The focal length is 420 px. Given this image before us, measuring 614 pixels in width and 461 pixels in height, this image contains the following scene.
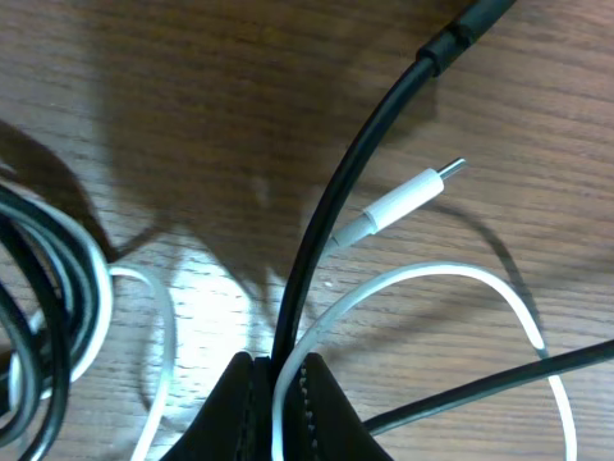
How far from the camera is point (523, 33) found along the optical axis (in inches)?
3.84

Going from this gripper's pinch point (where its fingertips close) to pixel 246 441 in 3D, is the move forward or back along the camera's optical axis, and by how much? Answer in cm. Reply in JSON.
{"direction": "back", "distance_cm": 2.7}

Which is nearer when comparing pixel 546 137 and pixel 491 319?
pixel 546 137

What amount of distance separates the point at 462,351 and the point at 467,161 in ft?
0.21

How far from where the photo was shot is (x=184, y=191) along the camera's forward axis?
0.319 ft

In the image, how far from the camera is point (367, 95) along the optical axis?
9.6 centimetres

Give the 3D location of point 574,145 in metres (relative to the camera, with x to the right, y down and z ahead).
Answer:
(0.069, -0.022, 0.112)

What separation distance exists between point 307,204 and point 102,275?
5.3cm

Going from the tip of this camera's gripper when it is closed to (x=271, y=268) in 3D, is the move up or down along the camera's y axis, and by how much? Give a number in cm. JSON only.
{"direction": "up", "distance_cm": 2.4}

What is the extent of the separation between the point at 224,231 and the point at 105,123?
0.120 ft

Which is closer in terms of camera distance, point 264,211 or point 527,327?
point 264,211

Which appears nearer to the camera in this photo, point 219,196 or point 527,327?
point 219,196

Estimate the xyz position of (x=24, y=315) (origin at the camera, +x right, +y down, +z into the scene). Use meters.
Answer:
(-0.067, 0.020, 0.094)

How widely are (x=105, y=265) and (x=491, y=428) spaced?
0.14m

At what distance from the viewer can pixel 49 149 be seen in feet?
0.29

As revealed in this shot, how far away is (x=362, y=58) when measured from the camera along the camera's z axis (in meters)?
0.09

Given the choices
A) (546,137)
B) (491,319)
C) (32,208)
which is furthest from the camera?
(491,319)

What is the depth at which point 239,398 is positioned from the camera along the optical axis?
0.07m

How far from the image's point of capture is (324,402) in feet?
0.23

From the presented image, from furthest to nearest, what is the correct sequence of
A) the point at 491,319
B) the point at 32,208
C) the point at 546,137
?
the point at 491,319 > the point at 546,137 > the point at 32,208

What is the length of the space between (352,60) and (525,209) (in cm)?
6.4

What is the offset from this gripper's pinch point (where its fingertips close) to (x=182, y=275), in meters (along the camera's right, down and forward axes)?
(-0.025, -0.022, 0.011)

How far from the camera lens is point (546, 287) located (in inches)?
5.16

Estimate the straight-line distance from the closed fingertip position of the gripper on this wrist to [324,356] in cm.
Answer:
3.4

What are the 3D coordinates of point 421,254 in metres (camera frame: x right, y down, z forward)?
(0.031, 0.007, 0.117)

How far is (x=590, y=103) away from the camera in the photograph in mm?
108

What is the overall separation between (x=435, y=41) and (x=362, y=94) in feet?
0.06
